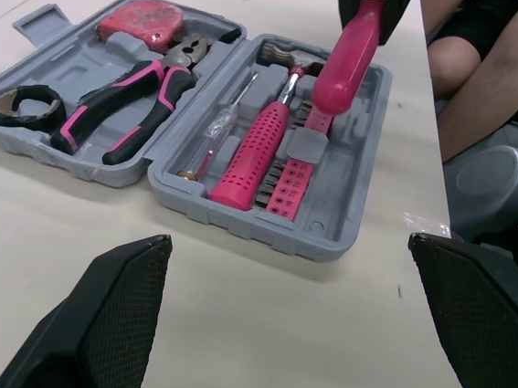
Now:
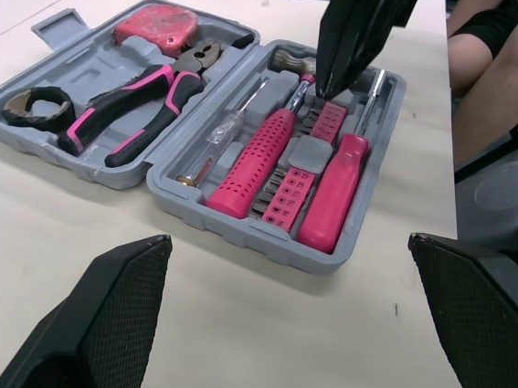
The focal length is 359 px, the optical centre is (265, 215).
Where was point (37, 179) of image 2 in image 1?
[31, 180]
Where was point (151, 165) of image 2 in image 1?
[151, 162]
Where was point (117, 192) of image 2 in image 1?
[116, 190]
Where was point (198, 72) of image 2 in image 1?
[188, 67]
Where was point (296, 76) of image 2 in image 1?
[285, 69]
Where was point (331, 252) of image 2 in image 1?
[337, 239]
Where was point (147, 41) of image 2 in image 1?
[133, 37]
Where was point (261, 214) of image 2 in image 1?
[265, 205]
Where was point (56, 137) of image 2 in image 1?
[48, 136]
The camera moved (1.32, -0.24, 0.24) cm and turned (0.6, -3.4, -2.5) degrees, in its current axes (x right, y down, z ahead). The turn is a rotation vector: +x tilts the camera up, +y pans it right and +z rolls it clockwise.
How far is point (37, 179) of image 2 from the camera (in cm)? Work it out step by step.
Match in image 1: (31, 180)
Lens distortion: small
Without the rotation = (31, 180) rotated by (-0.6, 3.4, 2.5) degrees = (62, 176)
Disparity in x = 62 - 37 = 25 px
Pixels from centre = 62 - 265 = -203 px
Depth = (focal length * move right - pixels from centre * move ahead) / disparity = (359 * 1.32 - (-203) * 0.24) / 25 = (473.88 - (-48.72)) / 25 = 522.6 / 25 = 20.9 cm
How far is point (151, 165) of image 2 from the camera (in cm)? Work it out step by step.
Match in image 1: (151, 162)
Lens distortion: small
Without the rotation = (151, 162) rotated by (-0.6, 3.4, 2.5) degrees = (176, 162)
Disparity in x = 176 - 151 = 25 px
Pixels from centre = 176 - 265 = -89 px
Depth = (focal length * move right - pixels from centre * move ahead) / disparity = (359 * 1.32 - (-89) * 0.24) / 25 = (473.88 - (-21.36)) / 25 = 495.24 / 25 = 19.8 cm
